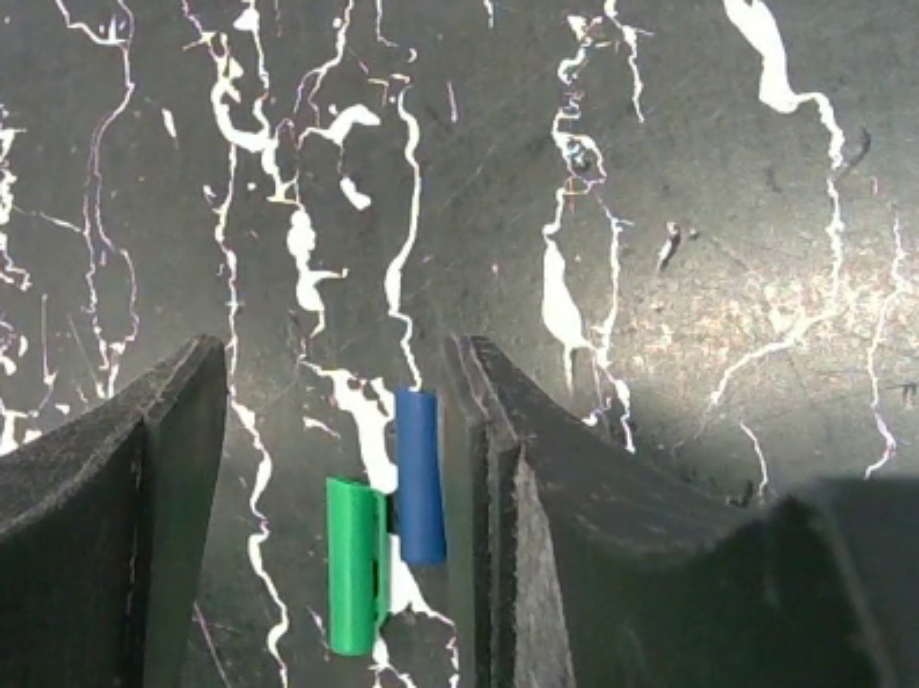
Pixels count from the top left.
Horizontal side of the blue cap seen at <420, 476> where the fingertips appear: left
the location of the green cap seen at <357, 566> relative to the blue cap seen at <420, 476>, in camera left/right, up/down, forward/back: 0.6 inches left, 0.9 inches down and 0.2 inches forward
